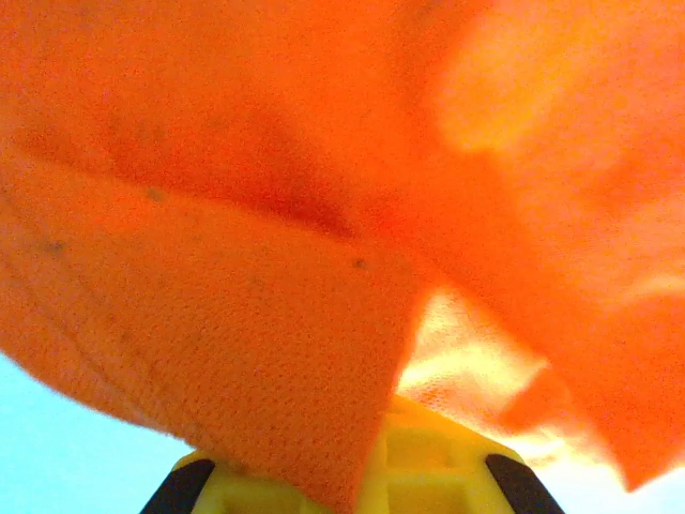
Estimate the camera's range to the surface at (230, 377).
roughly 0.070 metres
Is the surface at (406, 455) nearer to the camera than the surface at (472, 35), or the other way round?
the surface at (406, 455)
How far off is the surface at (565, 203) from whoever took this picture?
roughly 0.157 metres
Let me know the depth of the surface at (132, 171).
roughly 0.118 metres
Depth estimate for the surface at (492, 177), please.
roughly 0.148 metres
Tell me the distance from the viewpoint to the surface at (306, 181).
roughly 0.130 metres
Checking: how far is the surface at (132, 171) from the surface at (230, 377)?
roughly 0.077 metres
